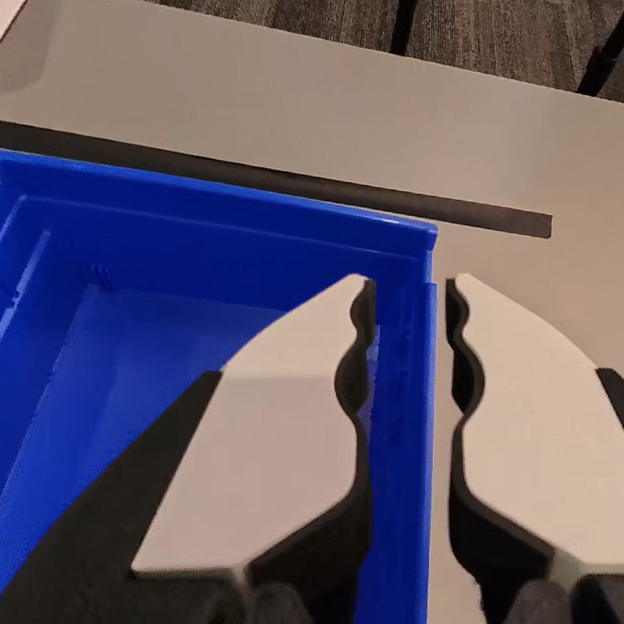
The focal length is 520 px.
camera to the spot at x=406, y=69 distance pls
Report lengths in centimetres.
46.2 cm
How far back from the lens is the bin located at x=198, y=200 in centimetres?
27.4 cm
At what distance from the camera does the spot at x=544, y=444 appear in centimetres?
7.5 cm
Looking at this photo, what's the depth of the spot at x=422, y=32 in centimetres?
159.1 cm
Estimate the distance from the camera to the spot at x=144, y=96. Report lengths in centimetres.
43.2 cm
Tell me the distance from the viewpoint to the spot at x=203, y=122. Report lengths in centimetres.
42.2 cm
